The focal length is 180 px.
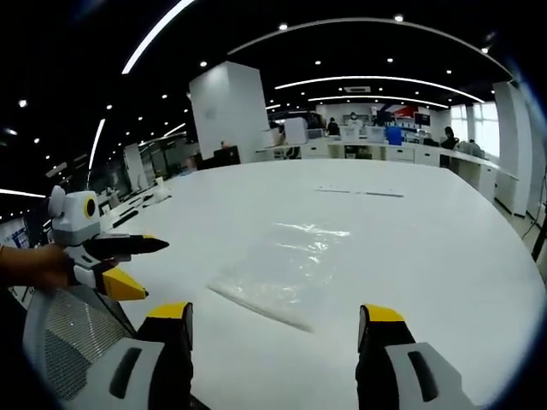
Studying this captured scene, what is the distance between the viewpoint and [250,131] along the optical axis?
269.5 cm

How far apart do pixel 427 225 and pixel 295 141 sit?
2365 mm

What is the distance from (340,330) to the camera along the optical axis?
0.16 metres

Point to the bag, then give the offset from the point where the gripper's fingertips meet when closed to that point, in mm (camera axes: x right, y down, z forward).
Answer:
(286,274), offset (7, 28, 135)

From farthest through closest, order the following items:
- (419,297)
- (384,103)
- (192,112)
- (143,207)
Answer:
(384,103) → (192,112) → (143,207) → (419,297)

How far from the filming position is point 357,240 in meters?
0.30

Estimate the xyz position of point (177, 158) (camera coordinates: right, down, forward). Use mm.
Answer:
(-3258, -2033, 5171)

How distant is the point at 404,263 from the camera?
22.5 cm

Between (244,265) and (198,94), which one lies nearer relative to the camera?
(244,265)

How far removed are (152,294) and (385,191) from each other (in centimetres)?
65.2

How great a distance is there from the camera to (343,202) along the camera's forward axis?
0.47 metres

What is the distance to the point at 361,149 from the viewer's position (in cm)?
412.7

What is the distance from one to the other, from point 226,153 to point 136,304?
2.57m

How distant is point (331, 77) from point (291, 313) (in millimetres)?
5178

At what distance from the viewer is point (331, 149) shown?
2.34 meters

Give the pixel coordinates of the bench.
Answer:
[444, 248]

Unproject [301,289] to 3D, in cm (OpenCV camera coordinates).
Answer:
(3.6, 9.7, 23.1)

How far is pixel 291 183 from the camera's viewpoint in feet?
2.28

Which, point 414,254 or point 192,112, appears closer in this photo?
point 414,254
